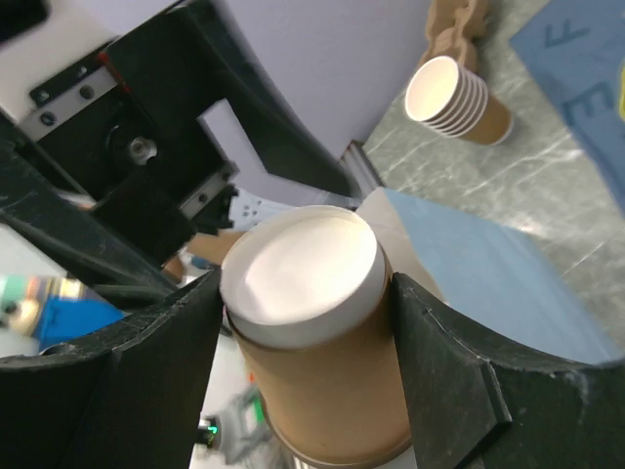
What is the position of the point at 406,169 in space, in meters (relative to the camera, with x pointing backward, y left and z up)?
(-0.758, -0.172, 0.124)

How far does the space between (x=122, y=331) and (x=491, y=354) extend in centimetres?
7.9

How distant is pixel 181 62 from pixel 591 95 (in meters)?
0.520

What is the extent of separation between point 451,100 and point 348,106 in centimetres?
39.5

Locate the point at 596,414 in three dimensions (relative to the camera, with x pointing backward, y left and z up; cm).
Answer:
(-4.2, -3.0, -2.0)

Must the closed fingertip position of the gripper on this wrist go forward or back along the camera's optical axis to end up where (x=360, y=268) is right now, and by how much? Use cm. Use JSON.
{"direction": "back", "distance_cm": 1.9}

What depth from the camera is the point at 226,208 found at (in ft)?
1.784

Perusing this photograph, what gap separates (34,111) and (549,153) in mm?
571

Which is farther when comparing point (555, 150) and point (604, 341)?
point (555, 150)

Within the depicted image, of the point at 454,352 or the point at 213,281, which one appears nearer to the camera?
the point at 454,352

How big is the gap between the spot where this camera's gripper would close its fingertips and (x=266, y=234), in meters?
0.026

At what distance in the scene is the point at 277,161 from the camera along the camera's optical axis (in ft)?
0.706

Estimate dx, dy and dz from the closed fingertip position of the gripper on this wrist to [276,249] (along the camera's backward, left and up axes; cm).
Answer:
(0.0, 1.1, 1.2)

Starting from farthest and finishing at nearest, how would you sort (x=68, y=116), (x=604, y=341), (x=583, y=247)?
(x=583, y=247) > (x=604, y=341) > (x=68, y=116)

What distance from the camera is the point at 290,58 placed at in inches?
29.23

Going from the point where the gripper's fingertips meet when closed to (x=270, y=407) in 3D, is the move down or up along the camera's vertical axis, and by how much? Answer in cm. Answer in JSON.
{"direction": "down", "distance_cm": 5.6}

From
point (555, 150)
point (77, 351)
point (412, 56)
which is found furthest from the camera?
point (412, 56)

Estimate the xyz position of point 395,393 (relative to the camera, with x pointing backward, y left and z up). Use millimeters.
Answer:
(-148, -29, -62)

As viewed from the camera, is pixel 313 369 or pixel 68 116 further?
pixel 68 116

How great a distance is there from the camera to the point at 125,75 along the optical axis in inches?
6.83

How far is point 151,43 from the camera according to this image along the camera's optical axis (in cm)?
17.7

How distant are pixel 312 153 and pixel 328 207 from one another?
4.2cm

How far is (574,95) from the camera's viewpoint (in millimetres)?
505

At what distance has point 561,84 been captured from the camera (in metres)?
0.523

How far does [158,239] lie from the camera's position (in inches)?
8.04

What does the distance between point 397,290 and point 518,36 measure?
629mm

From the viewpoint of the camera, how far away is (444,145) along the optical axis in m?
0.686
